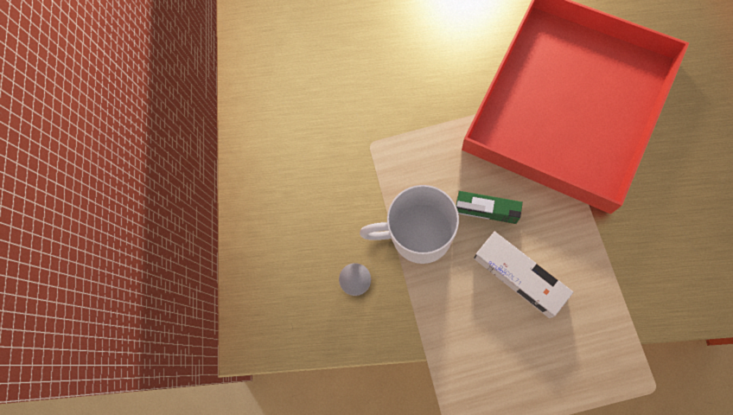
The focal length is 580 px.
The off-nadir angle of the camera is 16°.
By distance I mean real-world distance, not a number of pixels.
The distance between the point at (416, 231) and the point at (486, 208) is 9 cm.
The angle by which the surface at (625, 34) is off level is 90°.
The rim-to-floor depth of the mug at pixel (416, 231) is 7 cm.
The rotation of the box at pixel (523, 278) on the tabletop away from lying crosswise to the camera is 41°.
